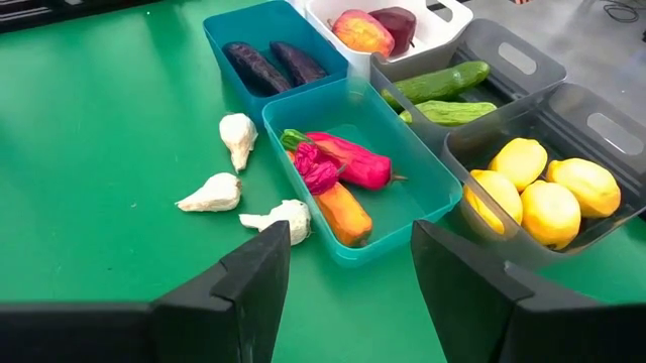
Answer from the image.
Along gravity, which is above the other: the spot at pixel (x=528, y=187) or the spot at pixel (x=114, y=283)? spot at pixel (x=528, y=187)
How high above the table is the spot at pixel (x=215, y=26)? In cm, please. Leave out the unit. 5.5
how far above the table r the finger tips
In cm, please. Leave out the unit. 20.2
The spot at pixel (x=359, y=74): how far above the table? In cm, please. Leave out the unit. 6.3
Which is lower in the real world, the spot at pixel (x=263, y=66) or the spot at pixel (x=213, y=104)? spot at pixel (x=213, y=104)
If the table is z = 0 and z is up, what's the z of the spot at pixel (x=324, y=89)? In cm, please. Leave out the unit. 6.4
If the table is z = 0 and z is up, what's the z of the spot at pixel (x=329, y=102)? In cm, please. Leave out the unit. 4.5
